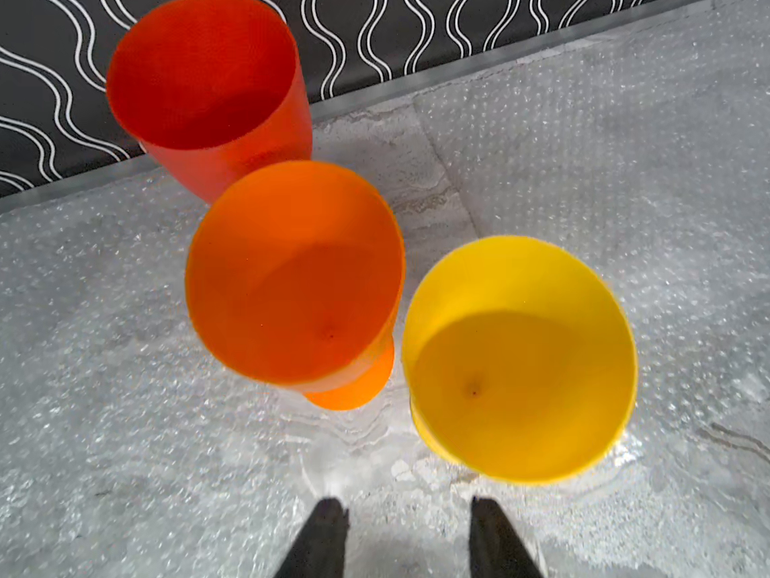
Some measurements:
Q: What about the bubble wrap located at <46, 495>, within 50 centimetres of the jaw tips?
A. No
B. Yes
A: B. Yes
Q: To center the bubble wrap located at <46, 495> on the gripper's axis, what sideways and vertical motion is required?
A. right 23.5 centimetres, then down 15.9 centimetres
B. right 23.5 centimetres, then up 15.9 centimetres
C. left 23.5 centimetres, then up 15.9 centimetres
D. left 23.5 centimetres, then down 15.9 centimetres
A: D. left 23.5 centimetres, then down 15.9 centimetres
